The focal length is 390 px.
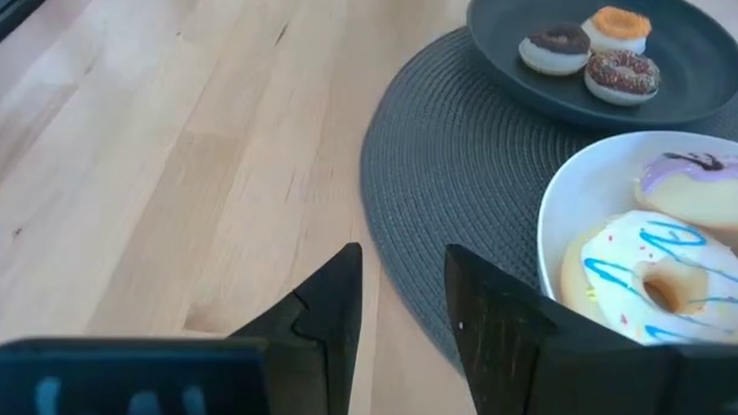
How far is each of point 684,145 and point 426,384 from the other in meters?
0.209

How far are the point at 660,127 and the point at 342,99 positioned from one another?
207mm

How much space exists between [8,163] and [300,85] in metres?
0.192

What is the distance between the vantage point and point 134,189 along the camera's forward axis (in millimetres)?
231

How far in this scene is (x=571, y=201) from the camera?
22.0 cm

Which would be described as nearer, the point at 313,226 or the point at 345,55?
the point at 313,226

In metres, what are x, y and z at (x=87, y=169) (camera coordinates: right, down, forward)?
(-0.175, -0.024, 0.239)

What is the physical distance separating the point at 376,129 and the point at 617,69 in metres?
0.171

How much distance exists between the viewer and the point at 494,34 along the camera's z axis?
0.307m

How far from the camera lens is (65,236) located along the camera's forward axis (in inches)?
8.32

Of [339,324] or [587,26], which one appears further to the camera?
[587,26]

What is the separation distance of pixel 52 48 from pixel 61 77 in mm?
43

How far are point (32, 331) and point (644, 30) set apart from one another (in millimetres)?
423

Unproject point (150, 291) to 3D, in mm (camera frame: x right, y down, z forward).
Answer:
(-110, 42, 194)

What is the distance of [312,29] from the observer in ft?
1.090

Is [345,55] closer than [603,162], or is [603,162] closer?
[603,162]

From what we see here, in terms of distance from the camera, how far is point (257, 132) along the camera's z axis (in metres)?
0.261

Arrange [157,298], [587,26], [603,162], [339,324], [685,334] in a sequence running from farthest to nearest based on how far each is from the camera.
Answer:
[587,26] → [603,162] → [157,298] → [685,334] → [339,324]

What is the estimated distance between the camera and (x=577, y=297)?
171 millimetres

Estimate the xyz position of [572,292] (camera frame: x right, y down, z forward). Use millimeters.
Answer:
(91, 38, 174)

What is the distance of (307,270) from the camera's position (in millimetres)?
203

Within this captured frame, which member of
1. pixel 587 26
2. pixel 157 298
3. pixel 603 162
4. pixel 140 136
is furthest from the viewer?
pixel 587 26

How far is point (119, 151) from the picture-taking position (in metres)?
0.249
